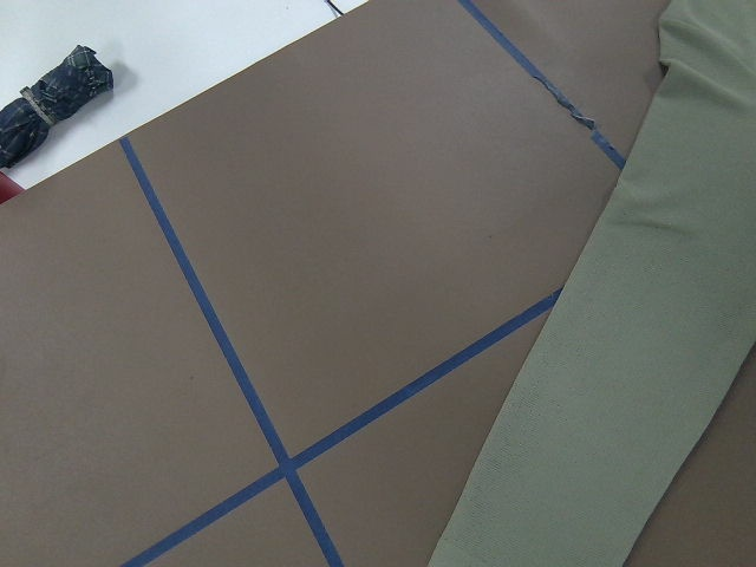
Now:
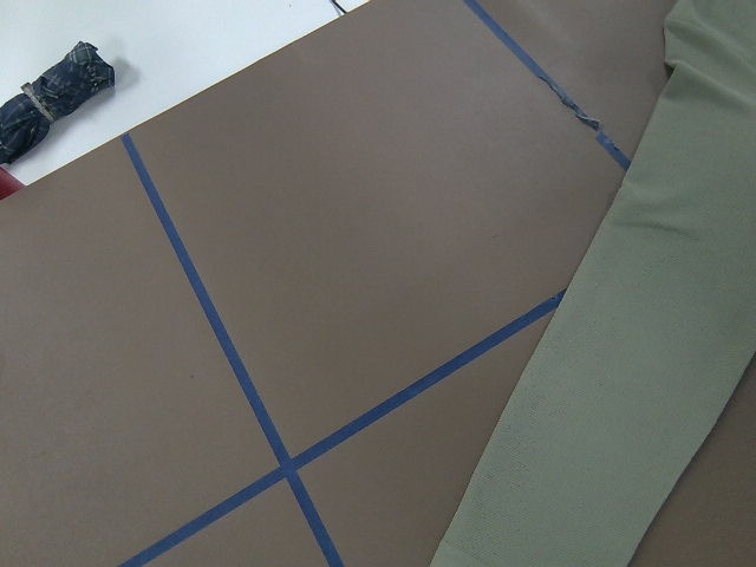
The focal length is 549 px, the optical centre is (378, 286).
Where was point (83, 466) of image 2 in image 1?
[84, 467]
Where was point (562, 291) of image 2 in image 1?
[559, 290]
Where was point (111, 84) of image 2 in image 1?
[110, 87]
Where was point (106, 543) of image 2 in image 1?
[108, 544]
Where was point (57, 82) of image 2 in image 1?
[55, 85]
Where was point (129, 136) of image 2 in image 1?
[128, 139]
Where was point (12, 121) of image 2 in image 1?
[11, 125]
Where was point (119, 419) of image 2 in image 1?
[120, 421]
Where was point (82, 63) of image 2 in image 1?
[80, 66]
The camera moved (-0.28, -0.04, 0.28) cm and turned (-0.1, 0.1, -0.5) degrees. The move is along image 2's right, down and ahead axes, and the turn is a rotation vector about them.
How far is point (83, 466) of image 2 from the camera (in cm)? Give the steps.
In image 1: (84, 467)
Lens distortion: small
Corrected for the turn = (84, 467) rotated by (0.1, -0.1, 0.5) degrees = (81, 464)
Parallax in x = 81 - 83 = -2 px, too small to triangulate
Depth by eye ≈ 46.9 cm
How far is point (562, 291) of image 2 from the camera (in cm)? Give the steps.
In image 1: (559, 290)
Lens distortion: small
Corrected for the turn = (559, 290) rotated by (0.1, -0.1, 0.5) degrees = (558, 291)
Parallax in x = 558 - 562 = -4 px, too small to triangulate
Depth by eye ≈ 47.7 cm
